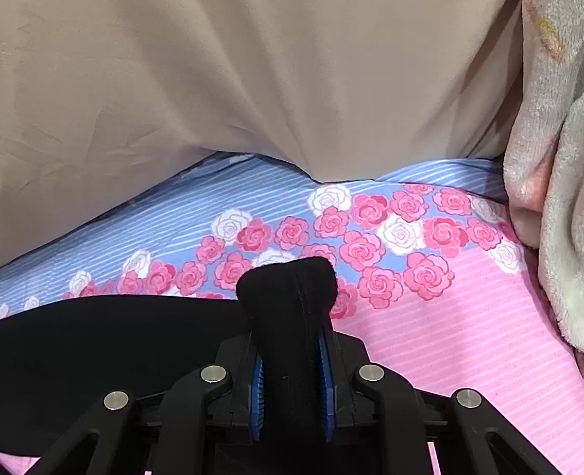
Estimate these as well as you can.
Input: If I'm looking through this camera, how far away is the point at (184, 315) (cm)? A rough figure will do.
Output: approx. 21 centimeters
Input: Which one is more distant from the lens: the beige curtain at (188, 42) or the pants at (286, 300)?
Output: the beige curtain
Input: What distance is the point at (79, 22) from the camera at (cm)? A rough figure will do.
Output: approx. 14 centimeters
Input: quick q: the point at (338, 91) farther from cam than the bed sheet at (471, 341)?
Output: yep
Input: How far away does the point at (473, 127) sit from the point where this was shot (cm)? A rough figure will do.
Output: approx. 24 centimeters
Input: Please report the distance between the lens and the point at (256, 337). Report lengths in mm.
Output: approx. 99 millimeters
